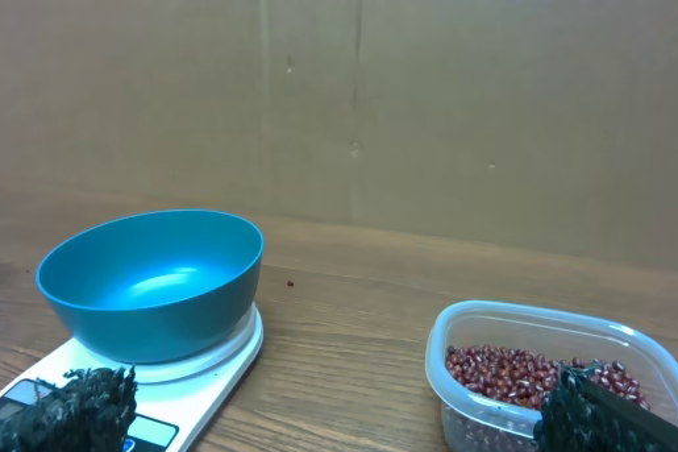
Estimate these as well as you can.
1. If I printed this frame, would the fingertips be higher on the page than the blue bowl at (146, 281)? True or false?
False.
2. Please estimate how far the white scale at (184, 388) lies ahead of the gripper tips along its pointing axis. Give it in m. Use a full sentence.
The forward offset of the white scale at (184, 388) from the gripper's fingertips along the gripper's axis is 0.164 m.
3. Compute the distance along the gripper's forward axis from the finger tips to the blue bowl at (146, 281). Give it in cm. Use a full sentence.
The forward distance from the fingertips along the gripper's axis to the blue bowl at (146, 281) is 27.1 cm.
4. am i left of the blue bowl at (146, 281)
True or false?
false
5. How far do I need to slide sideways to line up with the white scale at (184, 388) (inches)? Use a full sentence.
The left/right gap between the gripper fingers and the white scale at (184, 388) measures 4.6 in left.
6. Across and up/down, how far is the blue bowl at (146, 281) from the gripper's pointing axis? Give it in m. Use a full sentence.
To center the blue bowl at (146, 281) on the tool axis, the gripper moves 0.186 m left and 0.133 m down.
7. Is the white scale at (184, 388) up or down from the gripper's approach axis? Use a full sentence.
For pointing at the white scale at (184, 388), the required vertical shift in gripper coordinates is down.
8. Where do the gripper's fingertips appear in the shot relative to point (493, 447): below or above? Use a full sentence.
The gripper's fingertips appear above point (493, 447) in the shot.
